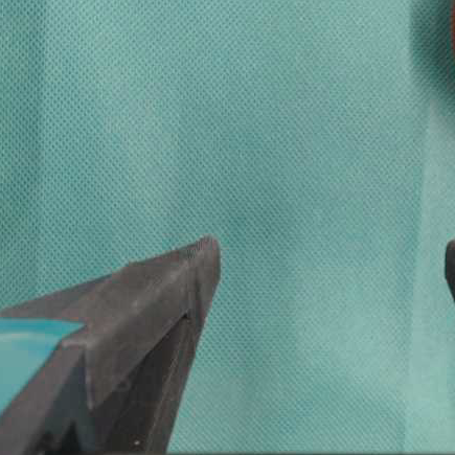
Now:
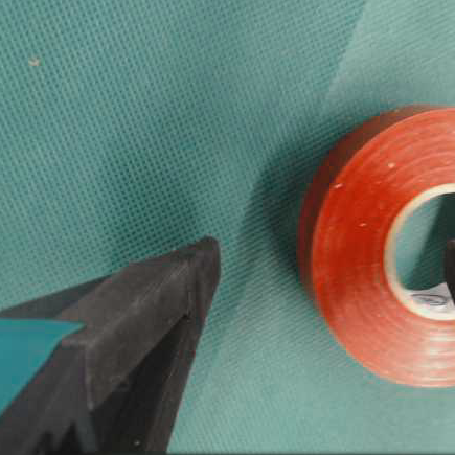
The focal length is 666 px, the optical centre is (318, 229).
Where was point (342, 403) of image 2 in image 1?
out of view
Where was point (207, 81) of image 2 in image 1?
out of view
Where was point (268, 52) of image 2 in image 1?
out of view
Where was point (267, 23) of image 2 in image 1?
out of view
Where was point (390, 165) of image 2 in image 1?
out of view
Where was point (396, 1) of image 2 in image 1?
out of view
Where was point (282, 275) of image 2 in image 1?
out of view
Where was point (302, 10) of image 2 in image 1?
out of view
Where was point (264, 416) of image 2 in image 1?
out of view
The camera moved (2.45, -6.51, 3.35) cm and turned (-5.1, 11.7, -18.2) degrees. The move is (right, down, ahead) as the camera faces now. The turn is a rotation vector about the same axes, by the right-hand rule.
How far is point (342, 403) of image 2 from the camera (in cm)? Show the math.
Same point in image 1: out of view, so can't triangulate
Depth by eye ≈ 19.2 cm
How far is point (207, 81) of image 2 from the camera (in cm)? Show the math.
Same point in image 1: out of view, so can't triangulate
Depth by eye ≈ 16.3 cm
